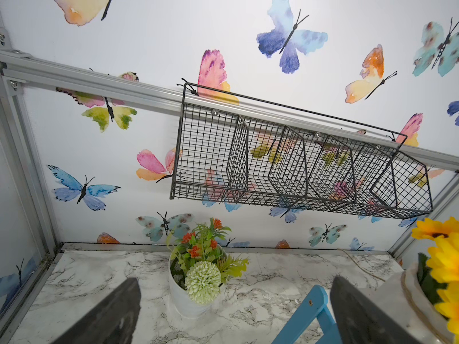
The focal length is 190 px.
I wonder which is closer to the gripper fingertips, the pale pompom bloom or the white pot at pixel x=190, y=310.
the pale pompom bloom

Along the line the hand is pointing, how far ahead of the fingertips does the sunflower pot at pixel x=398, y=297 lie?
5.3 centimetres

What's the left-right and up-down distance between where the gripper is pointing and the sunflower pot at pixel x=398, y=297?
16.0 centimetres to the right, then 9.4 centimetres down

